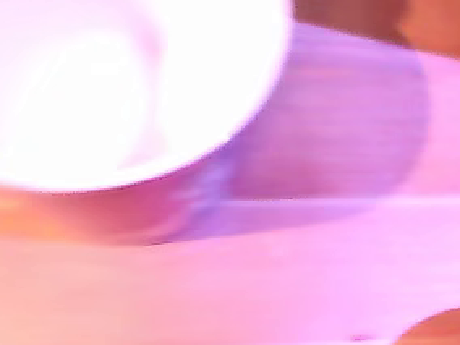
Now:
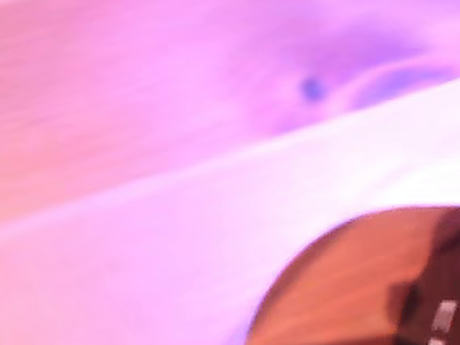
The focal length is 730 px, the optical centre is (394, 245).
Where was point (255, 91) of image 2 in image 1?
out of view
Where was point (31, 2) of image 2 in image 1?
out of view
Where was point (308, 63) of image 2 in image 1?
out of view
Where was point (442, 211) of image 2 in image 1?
out of view
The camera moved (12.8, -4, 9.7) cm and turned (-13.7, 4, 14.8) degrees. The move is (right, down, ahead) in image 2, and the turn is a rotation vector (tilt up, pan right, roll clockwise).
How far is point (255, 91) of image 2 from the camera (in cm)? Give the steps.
In image 1: out of view, so can't triangulate
Depth by eye: about 17.7 cm
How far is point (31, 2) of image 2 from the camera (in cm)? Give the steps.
In image 1: out of view, so can't triangulate
Depth by eye: about 16.6 cm
